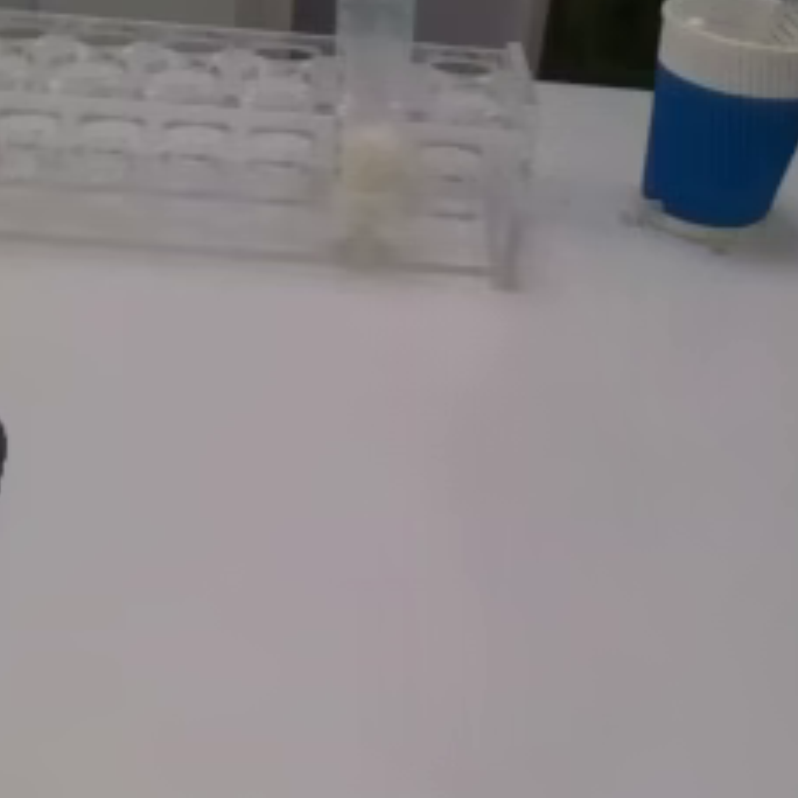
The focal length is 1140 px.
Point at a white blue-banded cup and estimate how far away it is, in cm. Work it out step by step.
Pixel: (740, 78)
Endpoints: (655, 81), (795, 145)
Apparent size = sqrt((795 - 655)^2 + (145 - 81)^2) = 154 px
Physical size ≈ 6.5 cm
Distance from the camera = focal length * physical size / apparent size = 1140 * 6.5 / 154 = 48.1 cm
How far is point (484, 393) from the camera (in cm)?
40.3
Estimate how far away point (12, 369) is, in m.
0.395
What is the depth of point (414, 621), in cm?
31.4
